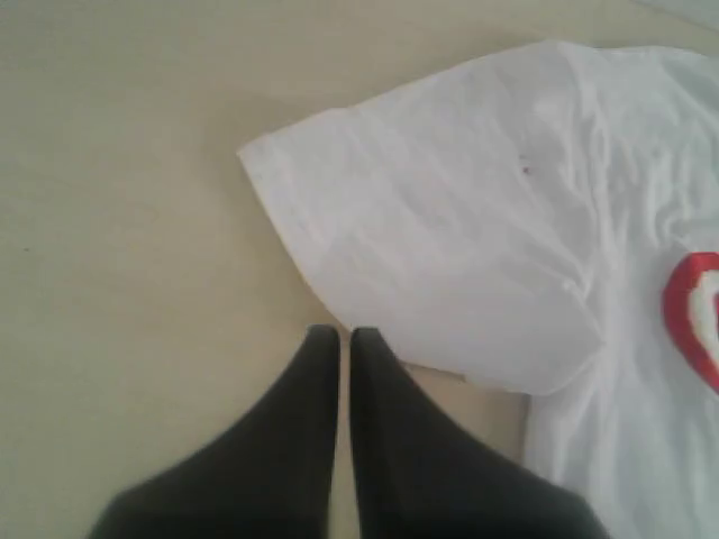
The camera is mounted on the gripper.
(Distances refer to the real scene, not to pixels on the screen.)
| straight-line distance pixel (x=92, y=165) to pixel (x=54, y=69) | 5.6 centimeters |
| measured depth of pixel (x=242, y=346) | 23.7 centimeters |
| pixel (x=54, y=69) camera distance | 26.7 centimeters |
